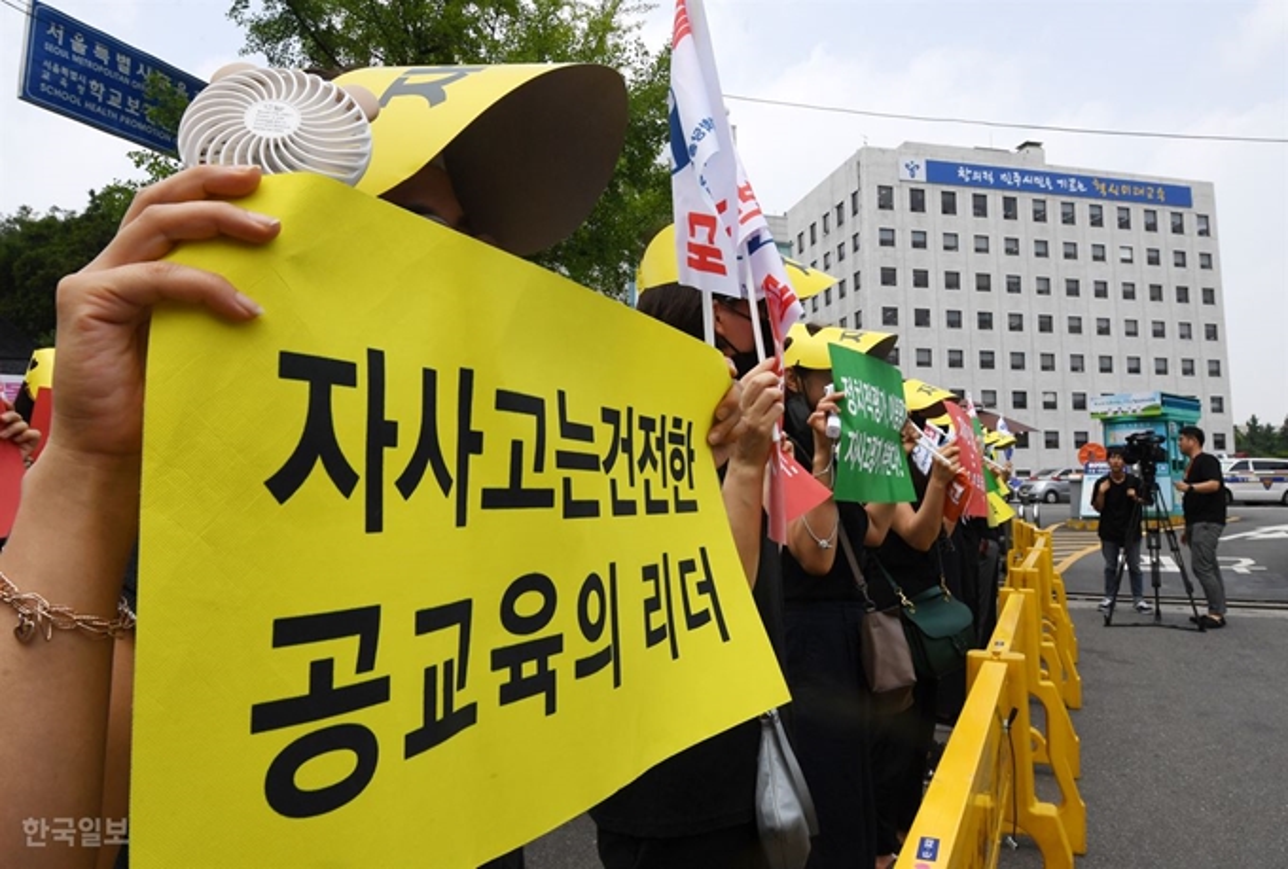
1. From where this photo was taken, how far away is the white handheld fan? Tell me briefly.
About 62.9 cm from the camera.
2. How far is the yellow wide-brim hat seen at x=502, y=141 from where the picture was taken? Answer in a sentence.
It's roughly 84.5 cm from the lens.
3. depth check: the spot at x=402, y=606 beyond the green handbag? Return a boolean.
false
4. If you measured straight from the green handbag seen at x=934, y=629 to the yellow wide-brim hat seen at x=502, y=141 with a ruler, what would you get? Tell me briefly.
~126.7 cm
